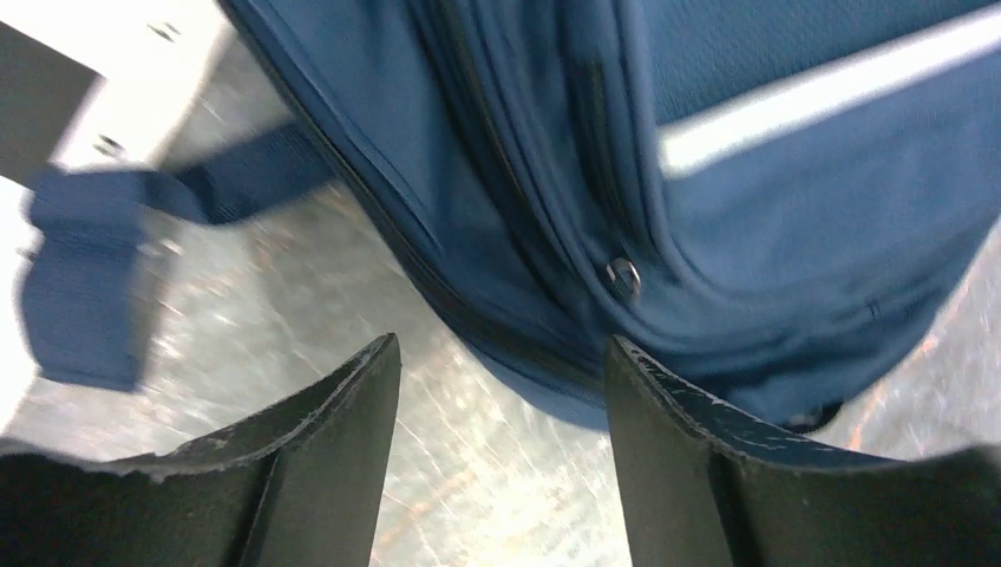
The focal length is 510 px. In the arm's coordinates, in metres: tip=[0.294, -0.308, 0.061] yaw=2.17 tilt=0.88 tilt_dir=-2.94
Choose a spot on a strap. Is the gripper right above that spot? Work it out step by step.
Strap: pixel (85, 213)
Spot straight below the gripper: (476, 336)
Gap right in the picture ≈ -0.107 m
Gap up in the picture ≈ 0.040 m
Picture right, in the arm's axes = (cos(yaw), sin(yaw)) = (cos(2.17), sin(2.17)) = (-0.564, 0.826)
Picture up, in the arm's axes = (-sin(yaw), cos(yaw)) = (-0.826, -0.564)
Move = gap right × picture right + gap up × picture up = -0.107 × (-0.564, 0.826) + 0.040 × (-0.826, -0.564) = (0.027, -0.111) m
Target = tip + move = (0.294, -0.308) + (0.027, -0.111) = (0.321, -0.419) m
Length of the move = √(0.027² + (-0.111)²) = 0.114 m
Lined up (within 0.02 m)? 0.114 ≥ 0.02, so no
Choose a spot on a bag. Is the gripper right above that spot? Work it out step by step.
Bag: pixel (609, 188)
Spot straight below the gripper: (476, 336)
Gap right in the picture ≈ 0.014 m
Gap up in the picture ≈ 0.044 m
Picture right, in the arm's axes = (cos(yaw), sin(yaw)) = (cos(2.17), sin(2.17)) = (-0.564, 0.826)
Picture up, in the arm's axes = (-sin(yaw), cos(yaw)) = (-0.826, -0.564)
Move = gap right × picture right + gap up × picture up = 0.014 × (-0.564, 0.826) + 0.044 × (-0.826, -0.564) = (-0.044, -0.013) m
Target = tip + move = (0.294, -0.308) + (-0.044, -0.013) = (0.250, -0.321) m
Length of the move = √((-0.044)² + (-0.013)²) = 0.046 m
Lined up (within 0.02 m)? 0.046 ≥ 0.02, so no
